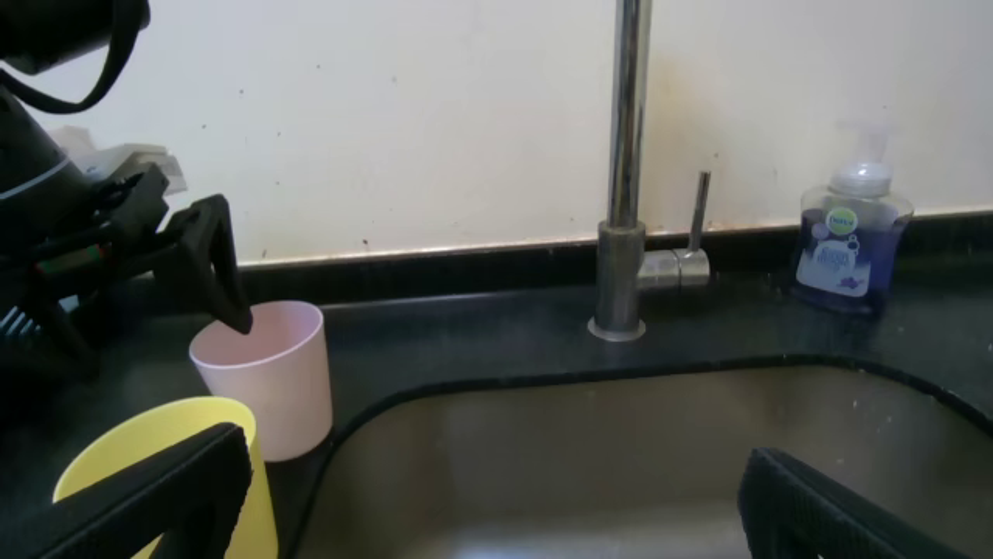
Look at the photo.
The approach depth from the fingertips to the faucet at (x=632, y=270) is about thirty centimetres.
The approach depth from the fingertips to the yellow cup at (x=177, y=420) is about twelve centimetres.
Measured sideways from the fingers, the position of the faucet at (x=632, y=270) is eleven centimetres to the right.
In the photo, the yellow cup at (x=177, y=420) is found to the left of the gripper.
